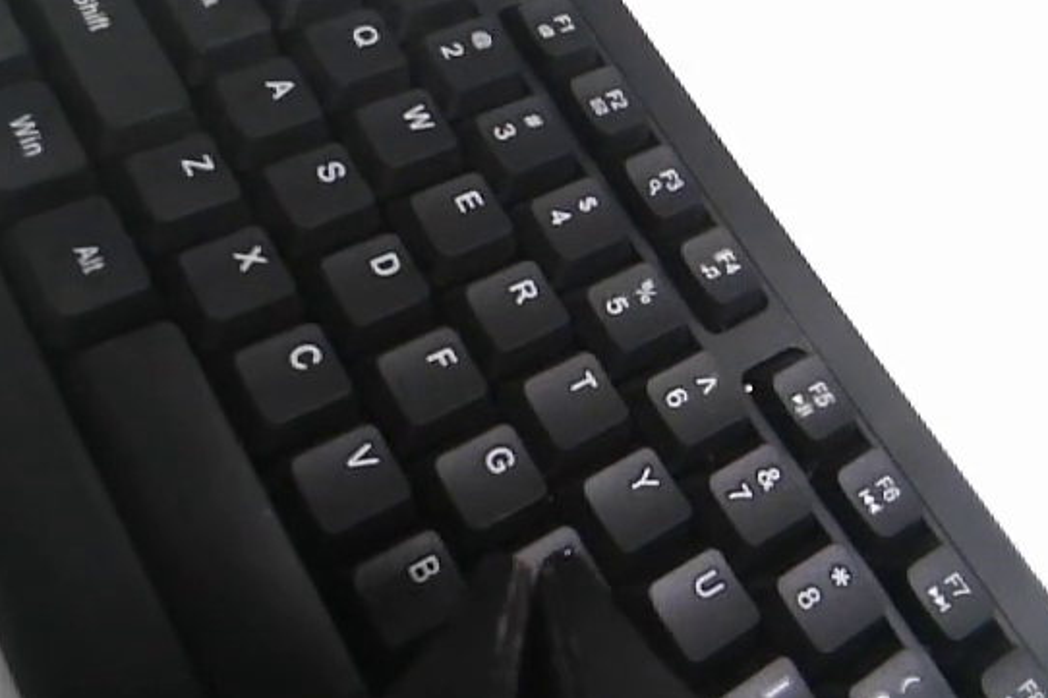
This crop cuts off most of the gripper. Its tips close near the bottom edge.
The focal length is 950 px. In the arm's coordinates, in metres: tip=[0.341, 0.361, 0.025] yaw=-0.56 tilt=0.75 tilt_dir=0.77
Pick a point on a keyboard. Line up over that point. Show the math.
Keyboard: at (318, 296)
Spot straight below the gripper: (497, 685)
Offset right in the image: about -0.030 m
Offset up in the image: about 0.059 m
Image right, in the arm's axes = (cos(yaw), sin(yaw)) = (cos(-0.56), sin(-0.56)) = (0.847, -0.531)
Image up, in the arm's axes = (-sin(yaw), cos(yaw)) = (0.531, 0.847)
Move = offset right * image right + offset up * image up = -0.030 * (0.847, -0.531) + 0.059 * (0.531, 0.847) = (0.006, 0.066) m
Target = tip + move = (0.341, 0.361) + (0.006, 0.066) = (0.347, 0.427) m
Length of the move = sqrt(0.006^2 + 0.066^2) = 0.066 m
Lined up to begin with (within 0.02 m)? 0.066 >= 0.02, so no
